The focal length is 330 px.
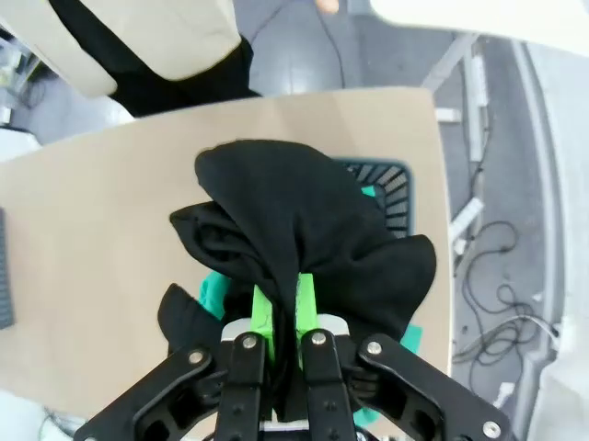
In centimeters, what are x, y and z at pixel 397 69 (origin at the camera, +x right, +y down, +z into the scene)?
(46.5, -71.9, 136.3)

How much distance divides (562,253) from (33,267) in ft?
6.310

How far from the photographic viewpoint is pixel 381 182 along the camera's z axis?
41.9cm

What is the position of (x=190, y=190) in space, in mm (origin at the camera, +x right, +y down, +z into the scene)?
(-169, -60, 526)

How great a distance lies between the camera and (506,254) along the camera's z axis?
1316mm

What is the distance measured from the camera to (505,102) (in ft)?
4.328

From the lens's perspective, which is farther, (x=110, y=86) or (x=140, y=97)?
(x=140, y=97)

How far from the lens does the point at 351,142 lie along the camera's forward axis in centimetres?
50.5

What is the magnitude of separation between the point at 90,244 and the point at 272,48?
4.109ft

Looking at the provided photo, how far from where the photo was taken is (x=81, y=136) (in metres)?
0.541

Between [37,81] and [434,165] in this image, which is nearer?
[434,165]

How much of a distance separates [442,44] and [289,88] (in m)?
0.786

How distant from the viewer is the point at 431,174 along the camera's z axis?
496mm

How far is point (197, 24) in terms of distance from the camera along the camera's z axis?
51.2 centimetres

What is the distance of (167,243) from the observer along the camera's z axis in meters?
0.529

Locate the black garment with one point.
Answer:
(294, 221)

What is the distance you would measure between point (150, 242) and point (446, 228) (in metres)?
0.485

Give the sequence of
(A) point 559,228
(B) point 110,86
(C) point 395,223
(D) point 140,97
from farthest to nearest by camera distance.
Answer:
(A) point 559,228 > (D) point 140,97 > (B) point 110,86 > (C) point 395,223
